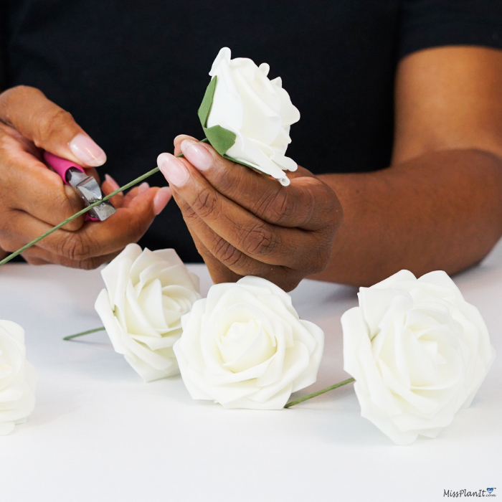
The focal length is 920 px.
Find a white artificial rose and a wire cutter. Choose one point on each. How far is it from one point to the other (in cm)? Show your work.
White artificial rose: at (414, 353), depth ≈ 37.8 cm
Wire cutter: at (81, 186), depth ≈ 49.6 cm
Offset in the image plane ≈ 17.7 cm
Depth offset = 49.6 - 37.8 = 11.8 cm
Distance = √(offset in the image plane² + depth offset²) = √(17.7² + 11.8²) = 21.3 cm
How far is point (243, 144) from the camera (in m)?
0.382
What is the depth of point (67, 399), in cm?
44.2
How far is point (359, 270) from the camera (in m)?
0.628
